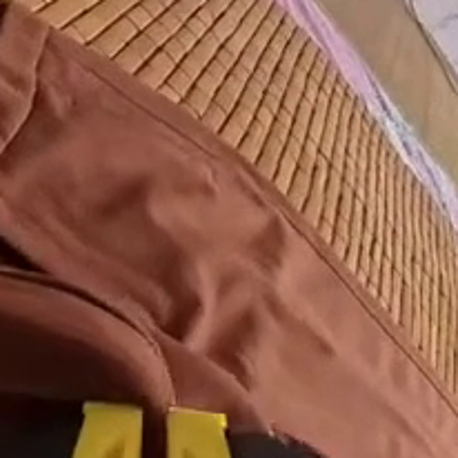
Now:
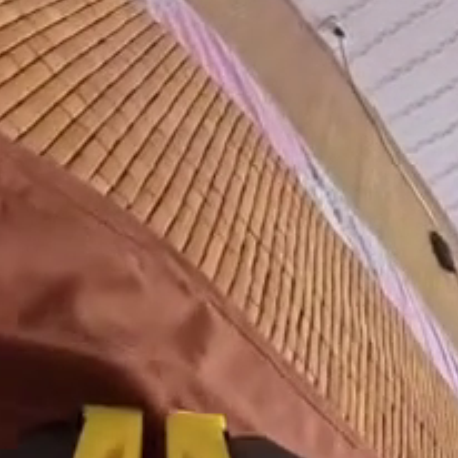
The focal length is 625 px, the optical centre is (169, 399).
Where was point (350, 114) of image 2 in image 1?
[415, 51]
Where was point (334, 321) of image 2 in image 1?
[405, 251]
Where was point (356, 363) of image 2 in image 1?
[428, 295]
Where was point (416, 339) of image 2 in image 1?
out of view
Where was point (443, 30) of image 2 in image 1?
out of view
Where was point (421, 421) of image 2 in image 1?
out of view
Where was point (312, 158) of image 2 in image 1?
[379, 90]
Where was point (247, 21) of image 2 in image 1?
out of view
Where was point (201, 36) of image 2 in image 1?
out of view
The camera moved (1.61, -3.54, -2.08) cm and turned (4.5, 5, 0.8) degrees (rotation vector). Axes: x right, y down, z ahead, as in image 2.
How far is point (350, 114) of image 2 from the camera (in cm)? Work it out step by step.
Same point in image 1: (415, 51)
Lens distortion: too large to triangulate
Depth ≈ 171.3 cm
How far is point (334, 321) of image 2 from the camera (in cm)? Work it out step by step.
Same point in image 1: (405, 251)
Lens distortion: too large to triangulate
Depth ≈ 97.4 cm
